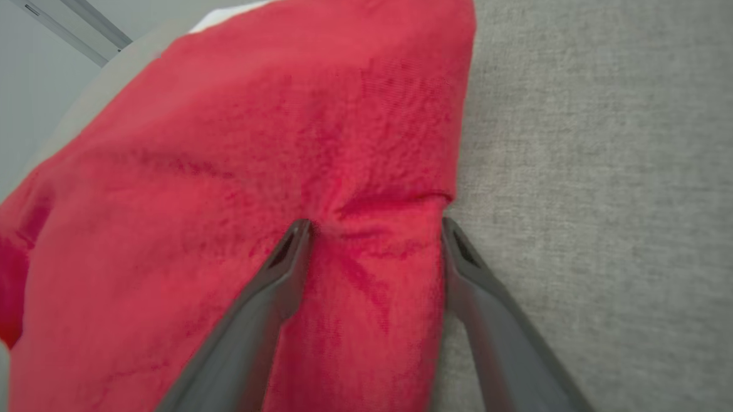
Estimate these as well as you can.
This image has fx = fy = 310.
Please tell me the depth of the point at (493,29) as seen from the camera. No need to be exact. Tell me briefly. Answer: The camera is separated from the point at (493,29) by 13 cm.
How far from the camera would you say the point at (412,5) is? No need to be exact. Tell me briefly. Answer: The estimated depth of the point at (412,5) from the camera is 9 cm.
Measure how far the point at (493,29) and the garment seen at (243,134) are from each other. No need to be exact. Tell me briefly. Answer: As the crow flies, the point at (493,29) to the garment seen at (243,134) is 11 cm.
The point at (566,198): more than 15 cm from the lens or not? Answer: No.
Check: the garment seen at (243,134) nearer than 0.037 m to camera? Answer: No.
